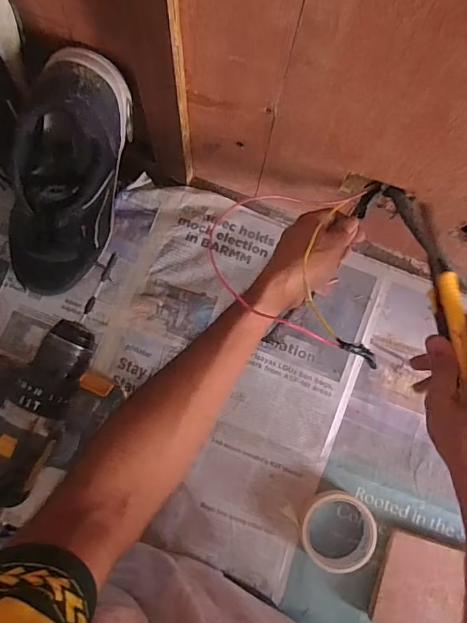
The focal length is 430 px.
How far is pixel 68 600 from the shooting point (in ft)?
0.721

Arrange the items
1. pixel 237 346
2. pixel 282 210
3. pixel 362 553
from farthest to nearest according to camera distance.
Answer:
pixel 282 210, pixel 362 553, pixel 237 346

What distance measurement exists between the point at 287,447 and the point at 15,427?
0.339 meters

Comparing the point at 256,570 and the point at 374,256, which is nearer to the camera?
the point at 256,570

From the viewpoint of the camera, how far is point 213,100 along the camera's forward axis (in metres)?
0.430

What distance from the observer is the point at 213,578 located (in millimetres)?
441

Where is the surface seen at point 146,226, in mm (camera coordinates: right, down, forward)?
(-119, -115, 591)

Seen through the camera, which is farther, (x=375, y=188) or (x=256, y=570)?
(x=256, y=570)

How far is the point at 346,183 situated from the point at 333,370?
0.234 metres

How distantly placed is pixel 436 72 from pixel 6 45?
36.0 cm

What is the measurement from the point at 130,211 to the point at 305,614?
0.558m

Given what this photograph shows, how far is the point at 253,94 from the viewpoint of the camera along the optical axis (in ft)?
1.313

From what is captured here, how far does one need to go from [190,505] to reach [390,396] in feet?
0.969

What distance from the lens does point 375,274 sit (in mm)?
596

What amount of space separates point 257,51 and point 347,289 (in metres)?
0.330

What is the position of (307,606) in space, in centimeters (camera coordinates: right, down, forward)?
(9.0, 36.2, 52.4)

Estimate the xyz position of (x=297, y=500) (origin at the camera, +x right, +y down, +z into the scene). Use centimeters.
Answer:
(8.1, 24.2, 55.0)

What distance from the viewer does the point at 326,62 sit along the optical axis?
1.111ft

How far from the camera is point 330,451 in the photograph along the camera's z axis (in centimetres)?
56.1

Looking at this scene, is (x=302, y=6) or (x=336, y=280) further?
(x=336, y=280)

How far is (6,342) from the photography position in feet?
1.839

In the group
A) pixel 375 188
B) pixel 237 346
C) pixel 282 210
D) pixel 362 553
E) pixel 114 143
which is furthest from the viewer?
pixel 282 210

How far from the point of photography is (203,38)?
0.356 m
